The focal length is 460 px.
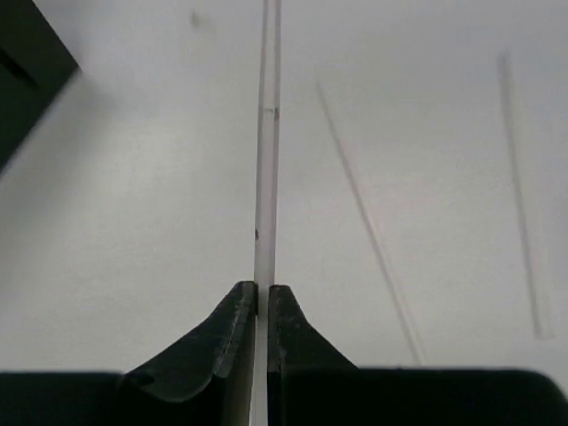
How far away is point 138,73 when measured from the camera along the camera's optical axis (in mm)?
310

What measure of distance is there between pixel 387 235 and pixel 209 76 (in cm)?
16.6

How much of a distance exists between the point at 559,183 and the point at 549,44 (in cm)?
10.5

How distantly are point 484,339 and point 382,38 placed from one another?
23.3 cm

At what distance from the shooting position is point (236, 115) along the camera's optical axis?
31.8 centimetres

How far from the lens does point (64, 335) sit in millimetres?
298

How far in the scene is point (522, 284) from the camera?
34.6cm

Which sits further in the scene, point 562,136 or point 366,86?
point 562,136

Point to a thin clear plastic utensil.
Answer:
(265, 163)

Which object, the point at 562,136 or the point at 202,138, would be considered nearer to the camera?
the point at 202,138

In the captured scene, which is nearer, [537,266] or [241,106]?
[241,106]

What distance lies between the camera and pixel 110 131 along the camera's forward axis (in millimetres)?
306

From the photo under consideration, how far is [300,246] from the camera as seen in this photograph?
0.322m

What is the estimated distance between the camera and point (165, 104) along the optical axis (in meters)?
0.312

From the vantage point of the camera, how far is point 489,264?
34.2cm

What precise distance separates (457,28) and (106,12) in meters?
0.245

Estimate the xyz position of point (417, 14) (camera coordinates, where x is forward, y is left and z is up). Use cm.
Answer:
(33.9, -9.6, 14.2)

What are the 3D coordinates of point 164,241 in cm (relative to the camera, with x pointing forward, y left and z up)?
(30.9, 8.0, -1.9)
